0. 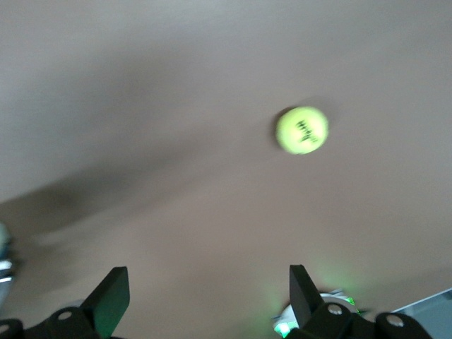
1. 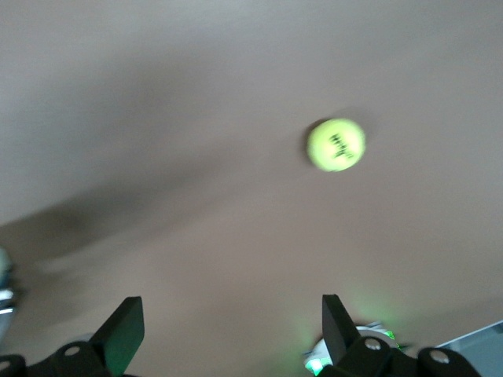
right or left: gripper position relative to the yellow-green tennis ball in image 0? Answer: left
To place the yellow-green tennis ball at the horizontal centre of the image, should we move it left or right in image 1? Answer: left
